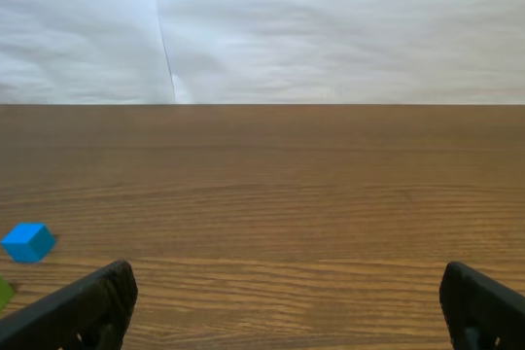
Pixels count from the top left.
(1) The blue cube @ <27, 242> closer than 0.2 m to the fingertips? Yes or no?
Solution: no
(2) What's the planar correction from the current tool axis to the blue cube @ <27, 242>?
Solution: left 0.243 m, down 0.118 m
